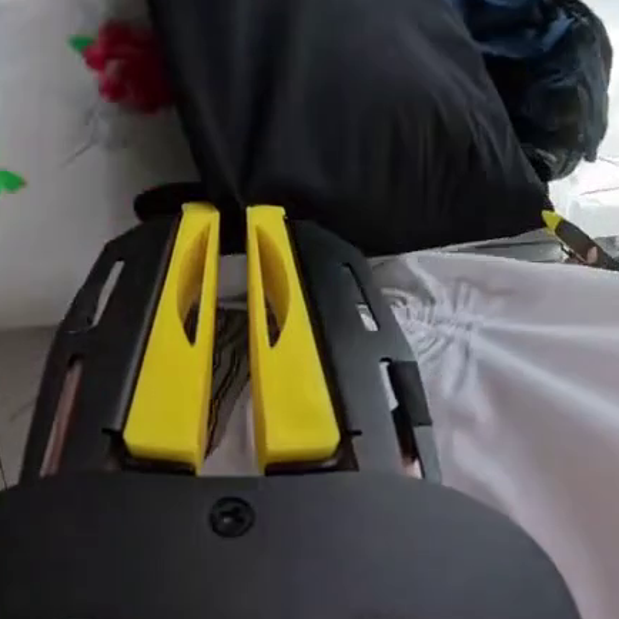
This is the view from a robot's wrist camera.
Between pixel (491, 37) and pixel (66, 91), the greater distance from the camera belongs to pixel (491, 37).
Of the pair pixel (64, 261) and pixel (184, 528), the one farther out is pixel (64, 261).
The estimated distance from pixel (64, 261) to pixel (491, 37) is 103.3 cm.
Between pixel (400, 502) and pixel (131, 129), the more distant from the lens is pixel (131, 129).
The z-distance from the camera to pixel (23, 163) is 20.7 cm.
